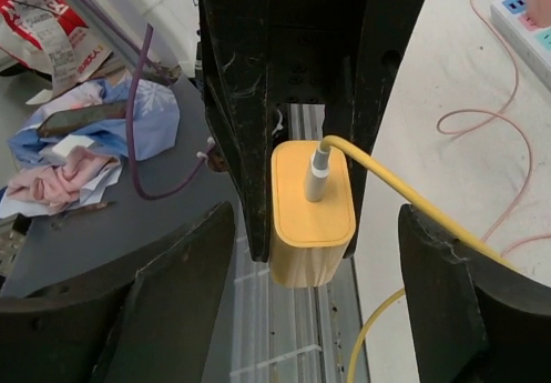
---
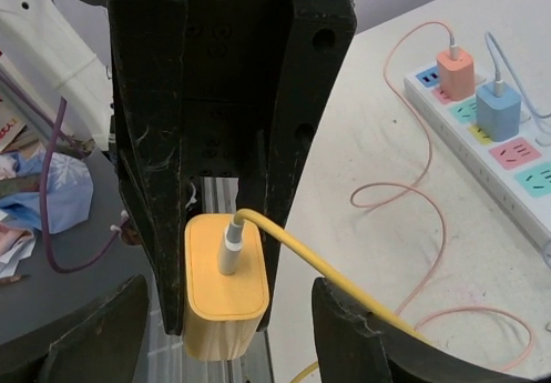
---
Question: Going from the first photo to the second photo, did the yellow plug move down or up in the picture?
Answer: down

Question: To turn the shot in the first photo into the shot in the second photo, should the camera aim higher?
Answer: yes

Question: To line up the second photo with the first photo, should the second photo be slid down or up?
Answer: up

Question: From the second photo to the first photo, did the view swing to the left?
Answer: yes

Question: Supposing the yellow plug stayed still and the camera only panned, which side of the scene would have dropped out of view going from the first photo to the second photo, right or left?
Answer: left

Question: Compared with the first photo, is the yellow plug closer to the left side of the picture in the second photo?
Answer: yes

